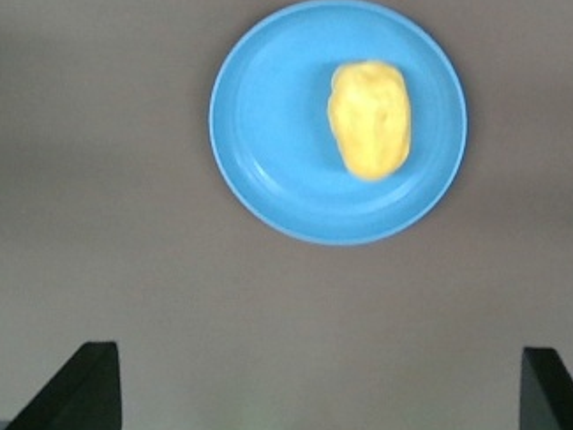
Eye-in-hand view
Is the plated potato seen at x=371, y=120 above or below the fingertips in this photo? above
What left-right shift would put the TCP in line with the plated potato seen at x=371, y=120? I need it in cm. right 1.4 cm
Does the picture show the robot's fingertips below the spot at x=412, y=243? yes
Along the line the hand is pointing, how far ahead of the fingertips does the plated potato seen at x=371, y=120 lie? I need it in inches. 13.0 in
